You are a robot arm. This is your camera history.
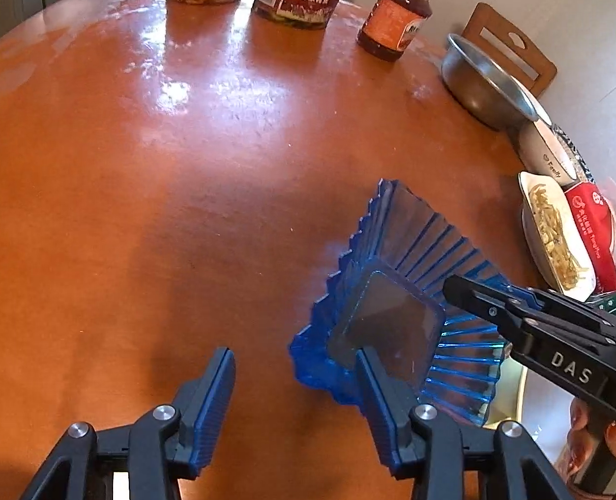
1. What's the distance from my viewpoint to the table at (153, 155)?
about 164 millimetres
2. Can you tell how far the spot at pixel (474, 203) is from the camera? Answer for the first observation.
about 252 millimetres
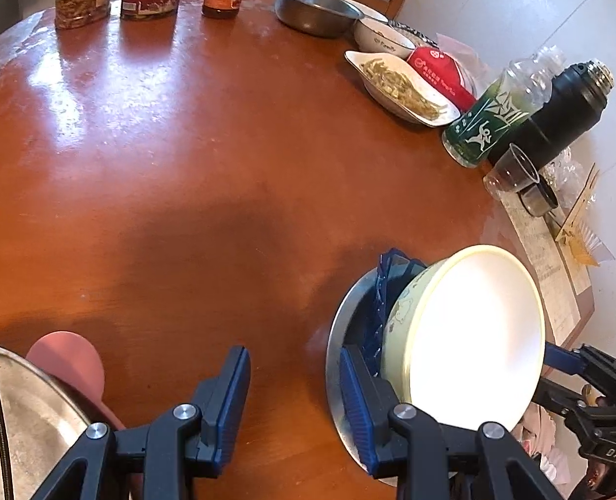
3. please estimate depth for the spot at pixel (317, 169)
about 264 millimetres
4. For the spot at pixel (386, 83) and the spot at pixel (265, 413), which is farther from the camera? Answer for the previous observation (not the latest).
the spot at pixel (386, 83)
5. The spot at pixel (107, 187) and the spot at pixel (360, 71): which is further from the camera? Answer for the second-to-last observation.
the spot at pixel (360, 71)
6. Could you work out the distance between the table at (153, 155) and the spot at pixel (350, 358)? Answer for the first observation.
about 168 millimetres
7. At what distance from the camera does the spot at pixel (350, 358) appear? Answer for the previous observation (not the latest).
about 155 millimetres
